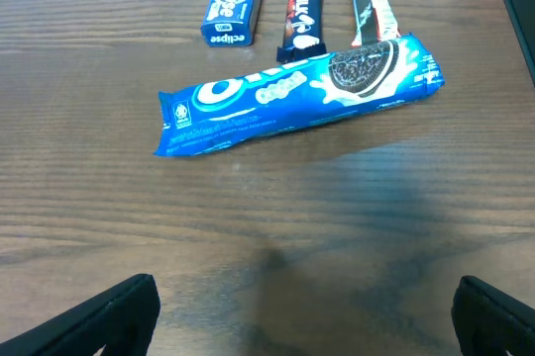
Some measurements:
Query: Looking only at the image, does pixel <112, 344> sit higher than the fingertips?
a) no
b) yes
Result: a
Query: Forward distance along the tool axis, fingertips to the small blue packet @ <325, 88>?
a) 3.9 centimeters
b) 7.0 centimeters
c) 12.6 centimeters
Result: c
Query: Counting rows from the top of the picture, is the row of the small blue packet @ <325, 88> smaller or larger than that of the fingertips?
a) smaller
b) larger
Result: a
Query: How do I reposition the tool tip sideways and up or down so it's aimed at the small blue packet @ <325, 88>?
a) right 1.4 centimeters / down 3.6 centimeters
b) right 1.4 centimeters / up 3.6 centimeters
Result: b
